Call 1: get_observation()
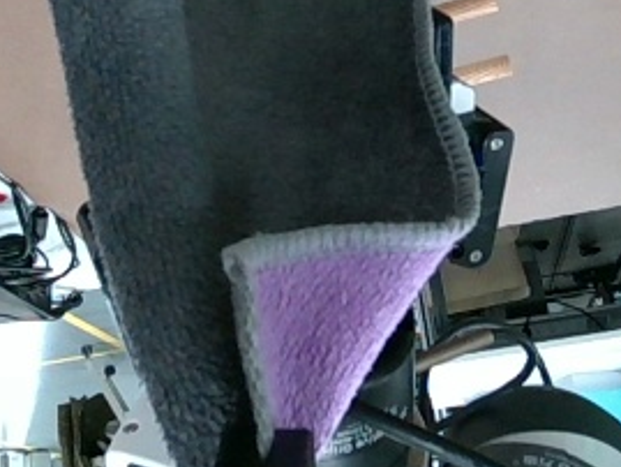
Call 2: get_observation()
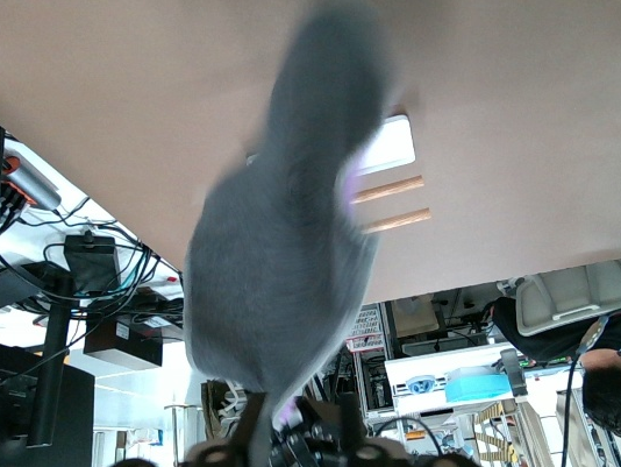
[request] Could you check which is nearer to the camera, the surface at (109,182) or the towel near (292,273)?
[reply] the towel near (292,273)
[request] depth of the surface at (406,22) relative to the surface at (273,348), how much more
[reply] 307 mm
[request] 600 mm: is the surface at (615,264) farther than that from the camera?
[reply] yep
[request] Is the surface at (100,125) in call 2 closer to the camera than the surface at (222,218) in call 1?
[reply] nope
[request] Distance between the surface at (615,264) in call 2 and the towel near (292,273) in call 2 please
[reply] 1461 mm
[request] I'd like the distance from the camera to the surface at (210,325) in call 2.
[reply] 192 mm
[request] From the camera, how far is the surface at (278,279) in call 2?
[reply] 187 mm
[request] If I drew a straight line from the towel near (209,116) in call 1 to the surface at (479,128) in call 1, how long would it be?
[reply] 134 mm
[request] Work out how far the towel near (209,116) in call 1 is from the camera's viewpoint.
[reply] 186 mm
